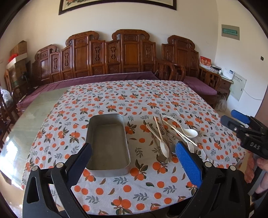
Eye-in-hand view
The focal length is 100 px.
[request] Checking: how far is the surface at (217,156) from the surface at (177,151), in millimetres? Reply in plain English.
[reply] It comes to 334 millimetres.
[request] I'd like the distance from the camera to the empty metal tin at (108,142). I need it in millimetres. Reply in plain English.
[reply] It's 331 millimetres away.
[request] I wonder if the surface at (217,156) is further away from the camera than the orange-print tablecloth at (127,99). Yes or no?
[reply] no
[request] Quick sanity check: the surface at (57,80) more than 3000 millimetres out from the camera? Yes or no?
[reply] no
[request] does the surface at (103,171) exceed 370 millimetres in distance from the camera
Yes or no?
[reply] no
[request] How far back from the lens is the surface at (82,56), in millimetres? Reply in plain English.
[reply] It's 1149 millimetres away.
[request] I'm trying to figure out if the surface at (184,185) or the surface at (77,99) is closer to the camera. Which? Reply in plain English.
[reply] The surface at (184,185).
